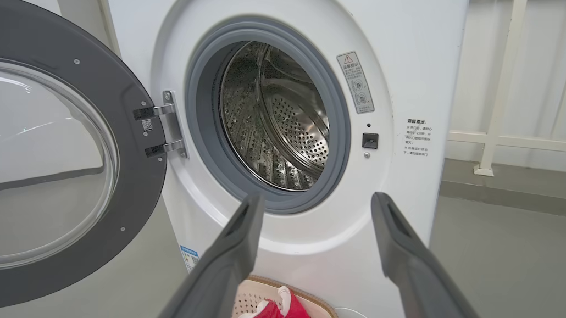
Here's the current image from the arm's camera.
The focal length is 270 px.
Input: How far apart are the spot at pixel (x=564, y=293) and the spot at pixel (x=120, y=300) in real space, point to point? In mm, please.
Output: 1165 millimetres
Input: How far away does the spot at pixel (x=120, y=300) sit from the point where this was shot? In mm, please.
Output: Estimated at 738 millimetres.
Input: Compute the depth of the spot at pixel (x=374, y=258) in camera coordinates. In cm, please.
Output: 41.1 centimetres.
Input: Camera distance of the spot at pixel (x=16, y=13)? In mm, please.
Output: Approximately 392 millimetres.
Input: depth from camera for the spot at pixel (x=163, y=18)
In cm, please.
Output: 47.6 centimetres, roughly.
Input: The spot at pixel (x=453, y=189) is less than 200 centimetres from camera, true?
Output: yes
